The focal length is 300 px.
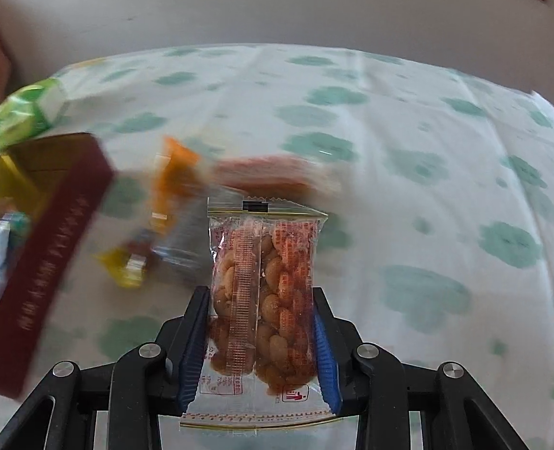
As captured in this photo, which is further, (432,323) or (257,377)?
(432,323)

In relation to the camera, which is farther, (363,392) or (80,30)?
(80,30)

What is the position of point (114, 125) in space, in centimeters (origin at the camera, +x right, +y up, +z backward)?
(-20.1, 12.4, -31.3)

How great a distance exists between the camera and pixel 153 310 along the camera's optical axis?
0.174 m

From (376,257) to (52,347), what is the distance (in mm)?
237

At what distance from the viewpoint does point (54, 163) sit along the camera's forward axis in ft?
0.836

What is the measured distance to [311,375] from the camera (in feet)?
0.330

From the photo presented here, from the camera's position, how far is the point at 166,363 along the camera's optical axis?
0.232 feet

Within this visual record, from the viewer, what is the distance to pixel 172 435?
126mm

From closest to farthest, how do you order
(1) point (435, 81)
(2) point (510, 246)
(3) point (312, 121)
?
(2) point (510, 246) < (3) point (312, 121) < (1) point (435, 81)

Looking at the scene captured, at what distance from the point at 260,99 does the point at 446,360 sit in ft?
1.020

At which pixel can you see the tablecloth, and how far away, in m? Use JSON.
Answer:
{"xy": [447, 189], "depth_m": 0.225}

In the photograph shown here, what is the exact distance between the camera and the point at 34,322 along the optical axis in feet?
0.497

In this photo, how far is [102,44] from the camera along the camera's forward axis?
1121 millimetres

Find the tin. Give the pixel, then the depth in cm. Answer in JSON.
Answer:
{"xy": [30, 267], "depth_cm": 15.1}

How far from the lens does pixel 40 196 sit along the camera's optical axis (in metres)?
0.246

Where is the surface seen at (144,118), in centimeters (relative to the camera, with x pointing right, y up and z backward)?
(-15.9, 12.9, -31.5)

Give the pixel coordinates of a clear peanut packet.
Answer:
(263,300)

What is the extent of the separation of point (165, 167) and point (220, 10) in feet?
3.631

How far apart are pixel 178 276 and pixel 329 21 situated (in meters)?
1.066
